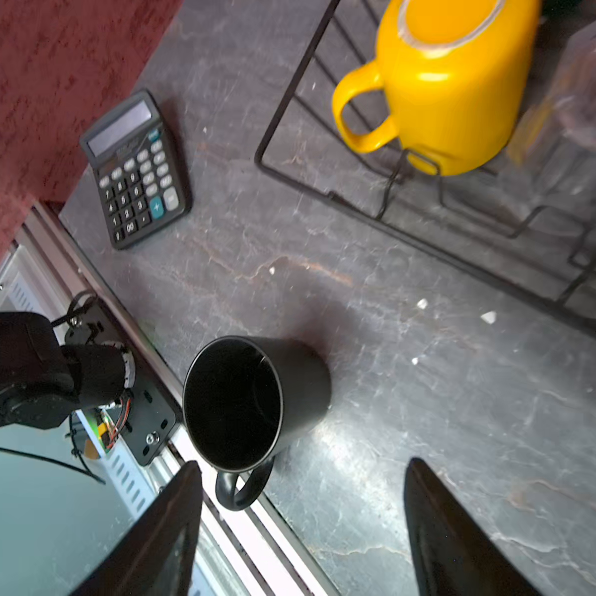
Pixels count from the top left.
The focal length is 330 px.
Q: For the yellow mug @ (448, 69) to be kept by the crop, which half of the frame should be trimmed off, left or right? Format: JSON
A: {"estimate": "left"}
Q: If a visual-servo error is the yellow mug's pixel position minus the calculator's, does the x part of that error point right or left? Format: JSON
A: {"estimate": "right"}
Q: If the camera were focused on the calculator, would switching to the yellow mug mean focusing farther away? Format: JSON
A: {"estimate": "no"}
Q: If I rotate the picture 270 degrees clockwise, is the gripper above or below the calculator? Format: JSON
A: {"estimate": "above"}
